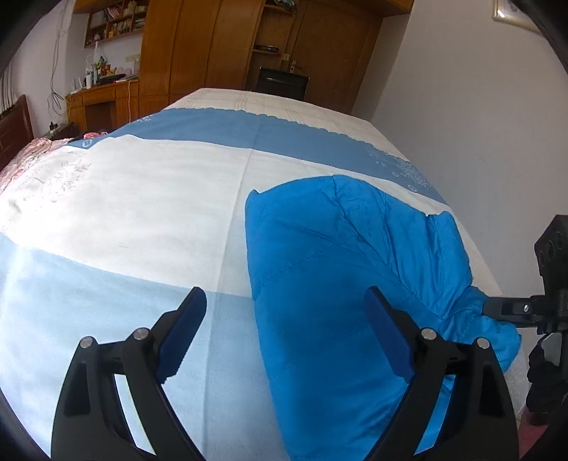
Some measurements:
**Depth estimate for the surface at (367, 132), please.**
It's roughly 776 millimeters from the lens.

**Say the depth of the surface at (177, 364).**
66 millimeters or so.

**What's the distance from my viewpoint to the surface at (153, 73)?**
1289 millimeters, roughly.

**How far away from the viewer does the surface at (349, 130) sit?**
It's 702 millimeters away.

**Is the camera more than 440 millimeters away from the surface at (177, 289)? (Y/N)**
N

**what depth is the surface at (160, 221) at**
Maybe 228 millimeters.

